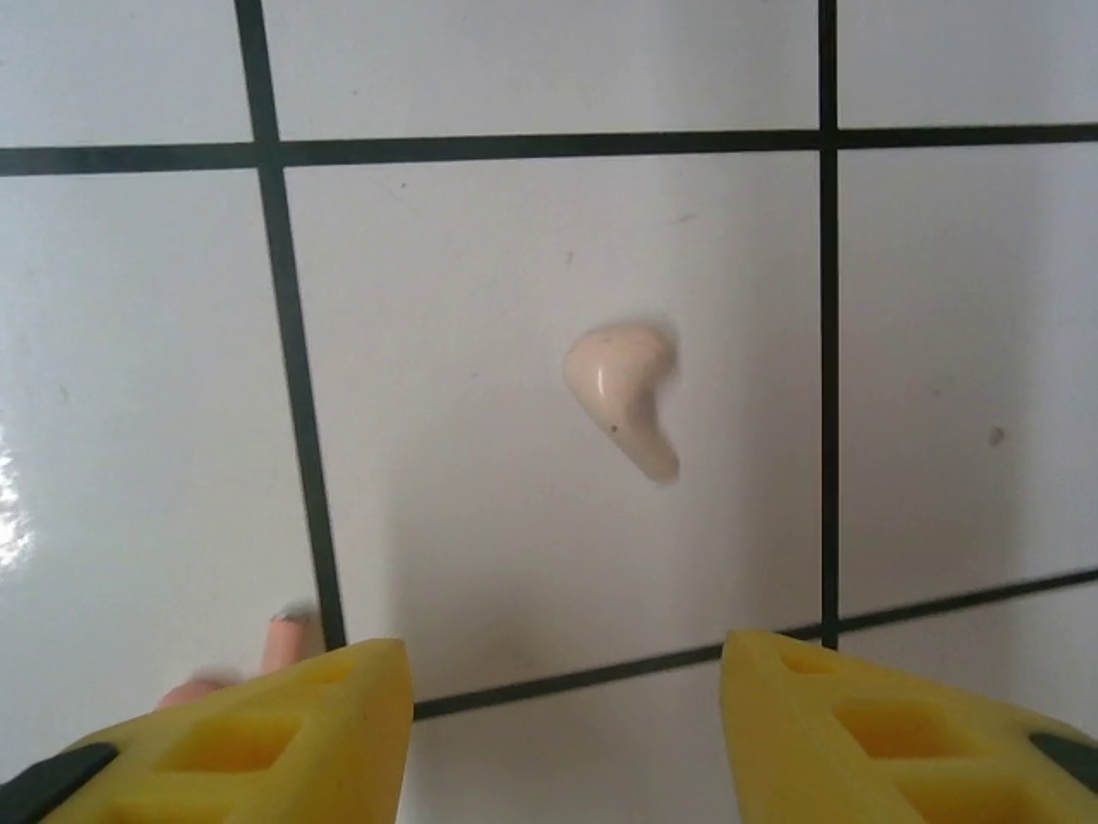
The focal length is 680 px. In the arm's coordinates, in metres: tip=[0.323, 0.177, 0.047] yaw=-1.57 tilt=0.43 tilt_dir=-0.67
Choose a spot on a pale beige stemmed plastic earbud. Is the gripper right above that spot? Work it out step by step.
Pale beige stemmed plastic earbud: at (621, 397)
Going straight down, the gripper lands at: (510, 580)
Offset right in the picture ≈ 0.022 m
Offset up in the picture ≈ 0.033 m
Picture right, in the arm's axes = (cos(yaw), sin(yaw)) = (cos(-1.57), sin(-1.57)) = (0.001, -1.000)
Picture up, in the arm's axes = (-sin(yaw), cos(yaw)) = (1.000, 0.001)
Move = offset right × picture right + offset up × picture up = 0.022 × (0.001, -1.000) + 0.033 × (1.000, 0.001) = (0.033, -0.022) m
Target = tip + move = (0.323, 0.177) + (0.033, -0.022) = (0.356, 0.155) m
Distance to move = √(0.033² + (-0.022)²) = 0.040 m
Lined up (within 0.02 m)? 0.040 ≥ 0.02, so no
